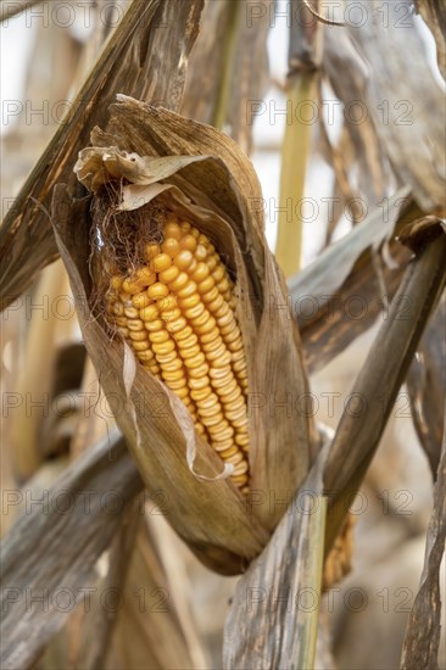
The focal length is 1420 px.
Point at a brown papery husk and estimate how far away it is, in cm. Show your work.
Location: (265, 328)
Opposite edges: (155, 109), (243, 565)
Apparent size = √((243 - 155)² + (565 - 109)²) = 464 px
Actual size ≈ 21.3 cm
Distance = focal length · actual size / apparent size = 1420 · 21.3 / 464 = 65.2 cm
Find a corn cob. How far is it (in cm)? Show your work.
Location: (190, 335)
Opposite edges: (154, 243), (246, 491)
Apparent size = √((246 - 154)² + (491 - 243)²) = 265 px
Actual size ≈ 11.8 cm
Distance = focal length · actual size / apparent size = 1420 · 11.8 / 265 = 63.2 cm
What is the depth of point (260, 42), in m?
0.934
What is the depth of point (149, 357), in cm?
63.9
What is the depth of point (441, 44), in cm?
65.6
